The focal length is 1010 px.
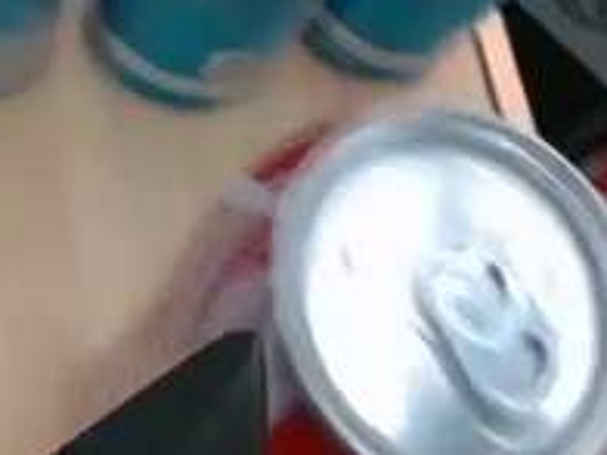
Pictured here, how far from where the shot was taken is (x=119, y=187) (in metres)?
0.252

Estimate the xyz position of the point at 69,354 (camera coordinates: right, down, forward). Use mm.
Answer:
(-52, 29, 236)

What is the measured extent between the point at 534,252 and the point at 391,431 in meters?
0.033

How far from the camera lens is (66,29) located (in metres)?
0.260

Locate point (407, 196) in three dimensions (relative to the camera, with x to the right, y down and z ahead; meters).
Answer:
(0.014, -0.004, 0.136)

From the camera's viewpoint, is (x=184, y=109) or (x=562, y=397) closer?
(x=562, y=397)

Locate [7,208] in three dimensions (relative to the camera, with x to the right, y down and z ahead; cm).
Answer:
(-6.7, -0.4, 24.2)

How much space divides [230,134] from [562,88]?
1.877ft

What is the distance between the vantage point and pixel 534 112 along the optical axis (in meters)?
0.816

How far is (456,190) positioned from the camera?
0.453ft

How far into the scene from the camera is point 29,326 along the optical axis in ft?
0.771

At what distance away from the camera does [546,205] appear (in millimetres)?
142

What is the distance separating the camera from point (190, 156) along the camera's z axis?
0.260 metres

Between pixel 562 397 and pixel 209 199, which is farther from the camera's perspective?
pixel 209 199

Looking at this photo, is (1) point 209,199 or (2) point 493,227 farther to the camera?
(1) point 209,199

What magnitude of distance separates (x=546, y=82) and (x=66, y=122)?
0.598m

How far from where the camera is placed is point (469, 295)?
0.436 feet

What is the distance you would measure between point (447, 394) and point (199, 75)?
140mm

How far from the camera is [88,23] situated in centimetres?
25.5

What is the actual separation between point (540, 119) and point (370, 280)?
28.36 inches

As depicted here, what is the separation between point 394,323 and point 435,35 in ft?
0.484
